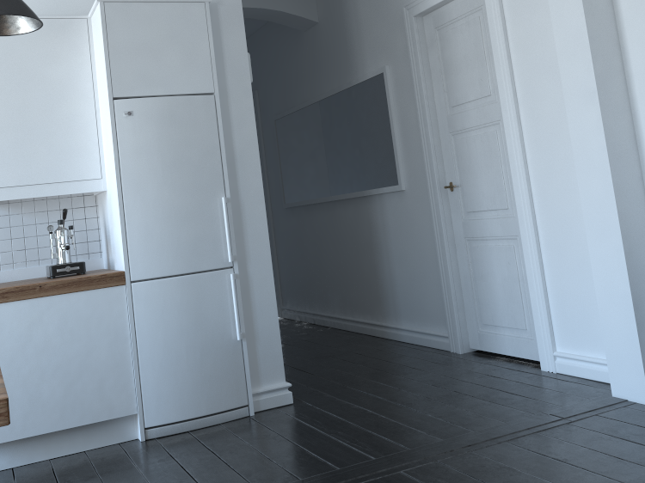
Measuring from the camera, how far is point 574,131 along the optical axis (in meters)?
3.78

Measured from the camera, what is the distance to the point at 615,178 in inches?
143

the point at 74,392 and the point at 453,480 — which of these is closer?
the point at 453,480

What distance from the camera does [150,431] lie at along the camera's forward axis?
161 inches

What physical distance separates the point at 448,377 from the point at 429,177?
1.40 metres

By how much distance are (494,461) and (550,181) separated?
174 cm

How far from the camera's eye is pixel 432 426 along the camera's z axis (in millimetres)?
3746

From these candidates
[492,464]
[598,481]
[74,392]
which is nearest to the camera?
[598,481]

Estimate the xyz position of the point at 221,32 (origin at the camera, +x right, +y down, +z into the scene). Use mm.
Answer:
(-599, -1236, 4359)

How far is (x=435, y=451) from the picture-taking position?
3.37m

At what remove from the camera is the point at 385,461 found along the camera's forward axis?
331cm

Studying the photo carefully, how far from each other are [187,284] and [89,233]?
891 millimetres

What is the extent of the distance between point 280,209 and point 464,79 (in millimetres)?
3435

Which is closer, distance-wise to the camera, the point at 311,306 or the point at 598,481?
the point at 598,481

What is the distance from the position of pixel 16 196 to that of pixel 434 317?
298 centimetres

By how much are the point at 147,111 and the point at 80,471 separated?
182 centimetres

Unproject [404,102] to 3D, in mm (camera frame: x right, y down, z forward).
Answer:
(608, -1022, 5530)

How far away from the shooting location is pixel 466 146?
502 cm

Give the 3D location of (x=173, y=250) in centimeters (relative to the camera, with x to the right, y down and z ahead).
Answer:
(-81, 5, 414)

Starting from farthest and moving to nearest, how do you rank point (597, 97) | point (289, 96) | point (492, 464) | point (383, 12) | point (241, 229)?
point (289, 96) → point (383, 12) → point (241, 229) → point (597, 97) → point (492, 464)

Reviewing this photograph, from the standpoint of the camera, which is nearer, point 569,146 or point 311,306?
point 569,146

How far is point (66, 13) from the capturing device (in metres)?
4.59

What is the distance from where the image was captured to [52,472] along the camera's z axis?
3.74 m
